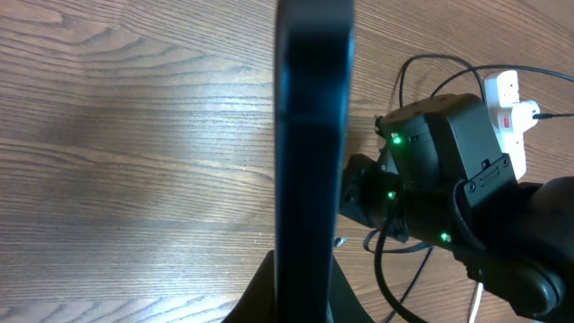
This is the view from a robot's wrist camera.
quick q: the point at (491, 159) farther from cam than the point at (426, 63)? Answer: Nope.
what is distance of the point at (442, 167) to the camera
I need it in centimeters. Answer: 20.4
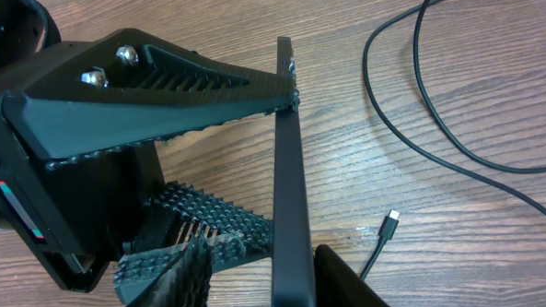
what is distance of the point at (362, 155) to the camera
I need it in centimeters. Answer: 31.0
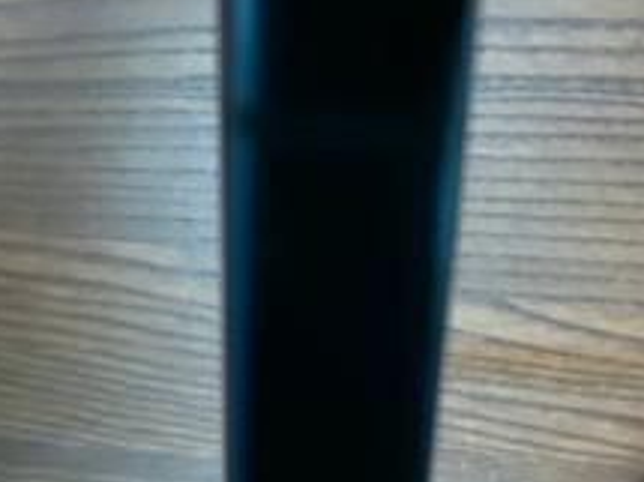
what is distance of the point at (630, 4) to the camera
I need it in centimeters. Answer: 36.8
